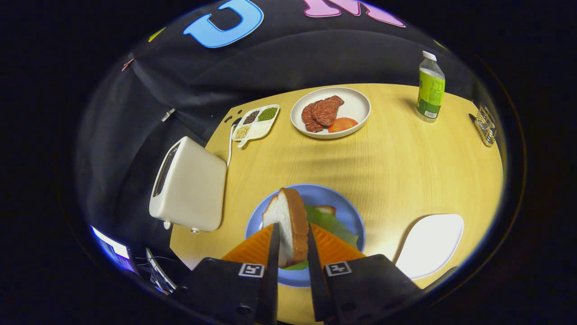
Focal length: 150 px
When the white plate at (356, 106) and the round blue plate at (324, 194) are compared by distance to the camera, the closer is the round blue plate.
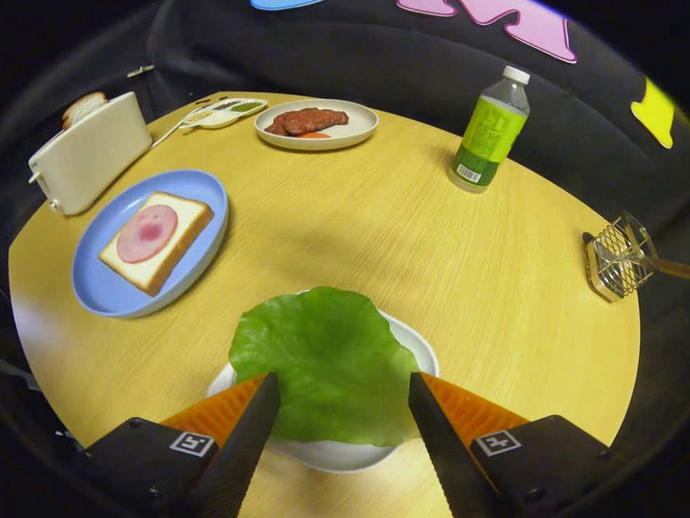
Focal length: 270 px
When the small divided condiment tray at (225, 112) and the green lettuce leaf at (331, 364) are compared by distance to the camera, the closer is the green lettuce leaf.
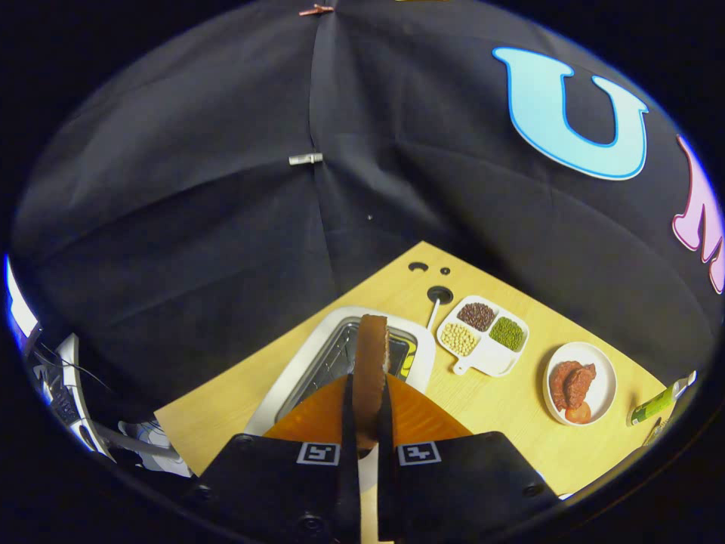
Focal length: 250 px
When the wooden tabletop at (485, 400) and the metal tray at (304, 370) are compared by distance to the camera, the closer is the metal tray.
